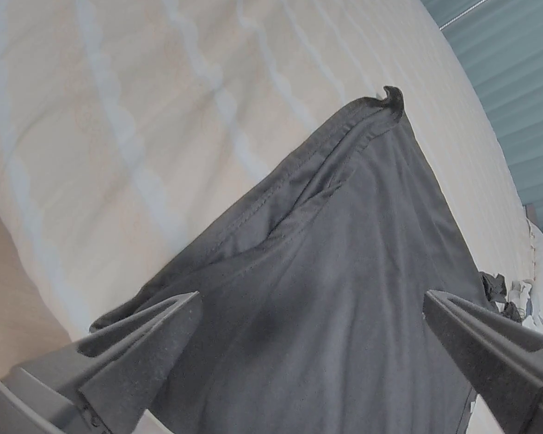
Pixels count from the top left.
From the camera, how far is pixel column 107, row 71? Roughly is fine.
approx. 13 cm

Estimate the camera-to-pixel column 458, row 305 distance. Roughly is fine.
approx. 7 cm

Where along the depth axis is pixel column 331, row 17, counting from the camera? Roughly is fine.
approx. 27 cm

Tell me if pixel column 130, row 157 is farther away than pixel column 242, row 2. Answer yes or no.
no

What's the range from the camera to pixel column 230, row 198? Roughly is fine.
approx. 17 cm

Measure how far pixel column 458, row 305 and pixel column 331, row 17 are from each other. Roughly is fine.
approx. 38 cm

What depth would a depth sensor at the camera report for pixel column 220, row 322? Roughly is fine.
approx. 15 cm

